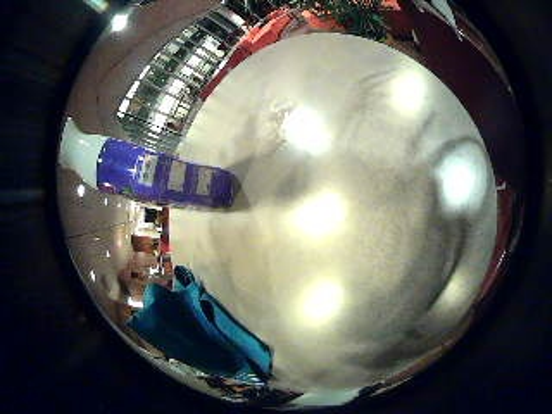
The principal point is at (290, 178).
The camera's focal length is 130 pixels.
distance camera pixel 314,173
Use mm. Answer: 86
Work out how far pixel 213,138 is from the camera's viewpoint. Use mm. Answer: 222
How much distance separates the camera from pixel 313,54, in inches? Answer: 4.7
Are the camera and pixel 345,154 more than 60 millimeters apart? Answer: Yes.
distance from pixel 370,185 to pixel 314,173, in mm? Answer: 36
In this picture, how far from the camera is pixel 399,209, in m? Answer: 0.053
